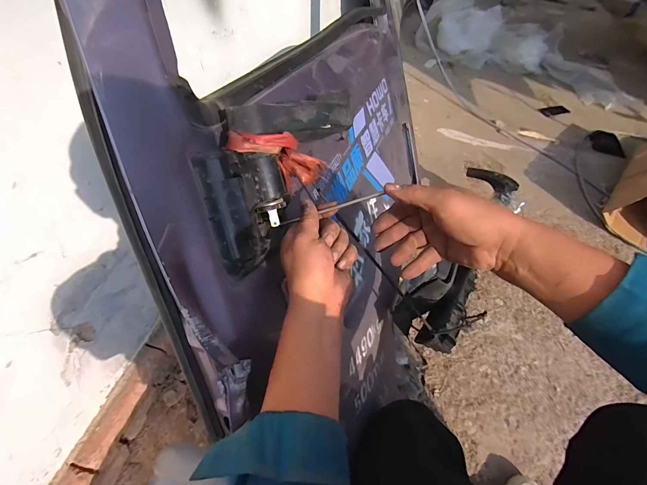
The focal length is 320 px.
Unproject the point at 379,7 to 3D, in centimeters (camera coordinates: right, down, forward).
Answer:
(17.8, -74.4, 101.2)

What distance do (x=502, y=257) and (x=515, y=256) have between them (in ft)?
0.042

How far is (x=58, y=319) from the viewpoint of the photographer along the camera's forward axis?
1.761 feet

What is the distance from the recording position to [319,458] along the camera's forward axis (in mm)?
270

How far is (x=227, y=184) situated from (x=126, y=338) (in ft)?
1.821

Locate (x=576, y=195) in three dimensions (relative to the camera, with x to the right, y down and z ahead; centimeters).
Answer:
(108.1, -19.9, 136.2)

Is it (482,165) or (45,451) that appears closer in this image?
(45,451)

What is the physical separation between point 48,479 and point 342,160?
2.665 ft

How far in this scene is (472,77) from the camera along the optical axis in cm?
194.4

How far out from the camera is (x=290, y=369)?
0.309 metres

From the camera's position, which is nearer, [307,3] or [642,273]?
[642,273]

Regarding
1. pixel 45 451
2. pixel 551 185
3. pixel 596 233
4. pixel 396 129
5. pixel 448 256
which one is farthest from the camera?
pixel 551 185

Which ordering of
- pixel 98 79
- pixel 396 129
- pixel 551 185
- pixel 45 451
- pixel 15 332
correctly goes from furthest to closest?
pixel 551 185, pixel 396 129, pixel 45 451, pixel 15 332, pixel 98 79

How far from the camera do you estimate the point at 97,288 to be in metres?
0.598

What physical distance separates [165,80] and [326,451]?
37.1 centimetres

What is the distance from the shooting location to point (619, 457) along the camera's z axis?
0.424m

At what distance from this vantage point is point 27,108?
442 millimetres

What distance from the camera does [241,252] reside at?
0.355 m

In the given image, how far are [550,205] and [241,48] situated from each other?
1.319m

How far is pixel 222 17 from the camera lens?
0.795 metres

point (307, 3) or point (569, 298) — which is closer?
point (569, 298)

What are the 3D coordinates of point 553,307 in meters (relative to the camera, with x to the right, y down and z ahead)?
(0.229, 0.065, 0.319)

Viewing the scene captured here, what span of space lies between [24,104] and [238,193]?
1.190ft
